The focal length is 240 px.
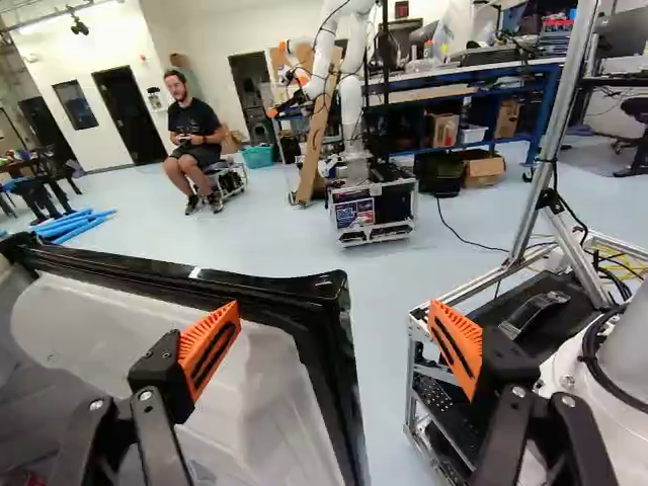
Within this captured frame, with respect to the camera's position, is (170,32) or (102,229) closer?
(102,229)

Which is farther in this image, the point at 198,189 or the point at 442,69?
the point at 198,189

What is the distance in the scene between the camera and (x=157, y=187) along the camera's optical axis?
405.0cm

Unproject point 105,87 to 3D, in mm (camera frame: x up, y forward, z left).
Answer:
(3832, 5385, 5266)

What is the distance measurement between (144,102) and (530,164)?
774.7cm

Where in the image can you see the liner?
[259,400]

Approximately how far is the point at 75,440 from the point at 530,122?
3.432 meters

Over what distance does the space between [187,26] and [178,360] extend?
809.6 cm

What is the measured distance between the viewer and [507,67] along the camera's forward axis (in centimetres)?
183.5

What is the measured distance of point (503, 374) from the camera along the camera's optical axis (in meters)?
0.110

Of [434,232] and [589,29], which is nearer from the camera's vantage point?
[589,29]

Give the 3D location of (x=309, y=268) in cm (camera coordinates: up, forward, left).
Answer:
(-10.3, 157.9, 15.9)

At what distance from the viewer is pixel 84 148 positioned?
19.570 feet

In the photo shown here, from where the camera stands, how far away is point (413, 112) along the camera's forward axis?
223.1 cm

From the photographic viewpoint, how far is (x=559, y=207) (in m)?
0.423

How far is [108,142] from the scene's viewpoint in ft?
19.536

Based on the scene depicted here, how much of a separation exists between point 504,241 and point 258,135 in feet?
15.146

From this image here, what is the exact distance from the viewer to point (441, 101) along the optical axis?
2144 millimetres
